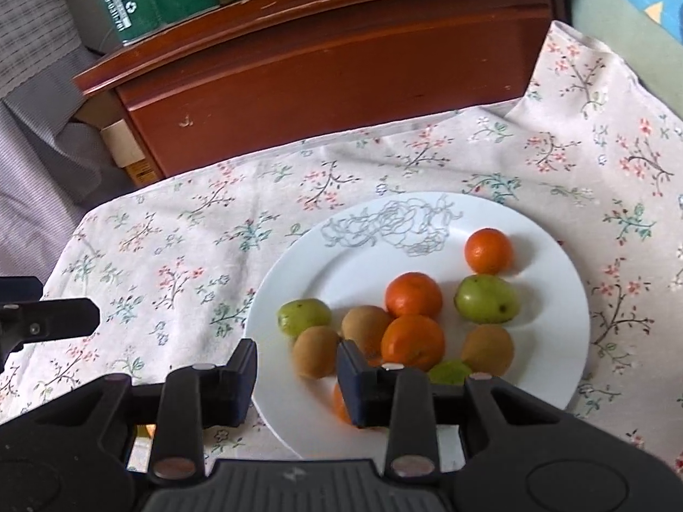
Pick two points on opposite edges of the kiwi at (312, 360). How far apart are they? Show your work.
Physical size ≈ 3.0 cm
Opposite edges: (310, 380), (318, 326)
Size in the image = √((318 − 310)² + (380 − 326)²) = 55 px
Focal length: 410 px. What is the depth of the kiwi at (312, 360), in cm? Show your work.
Depth = focal length × physical size ÷ size in the image = 410 × 3.0 ÷ 55 = 22.4 cm
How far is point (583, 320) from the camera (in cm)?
17.5
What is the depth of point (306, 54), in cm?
32.5
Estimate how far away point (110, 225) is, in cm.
44.0
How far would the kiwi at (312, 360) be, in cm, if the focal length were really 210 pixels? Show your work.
Depth = focal length × physical size ÷ size in the image = 210 × 3.0 ÷ 55 = 11.5 cm
